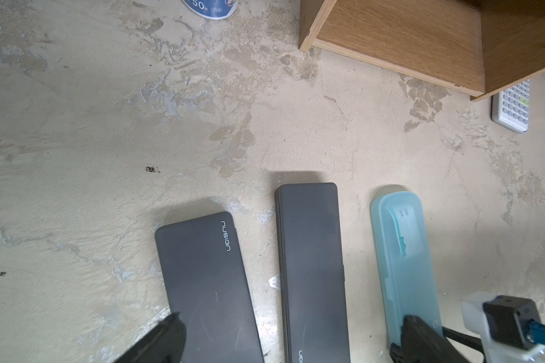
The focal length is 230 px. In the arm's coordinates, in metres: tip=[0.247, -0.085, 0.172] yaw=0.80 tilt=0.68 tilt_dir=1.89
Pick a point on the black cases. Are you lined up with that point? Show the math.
Black cases: pixel (208, 302)
Spot straight below the gripper: (246, 271)
Gap right in the picture ≈ -0.033 m
Gap up in the picture ≈ -0.024 m
Picture right, in the arm's axes = (cos(yaw), sin(yaw)) = (cos(0.80), sin(0.80)) = (0.697, 0.717)
Picture up, in the arm's axes = (-sin(yaw), cos(yaw)) = (-0.717, 0.697)
Move = gap right × picture right + gap up × picture up = -0.033 × (0.697, 0.717) + (-0.024) × (-0.717, 0.697) = (-0.006, -0.040) m
Target = tip + move = (0.247, -0.085) + (-0.006, -0.040) = (0.241, -0.125) m
Length of the move = √((-0.006)² + (-0.040)²) = 0.040 m
Lined up (within 0.02 m)? 0.040 ≥ 0.02, so no
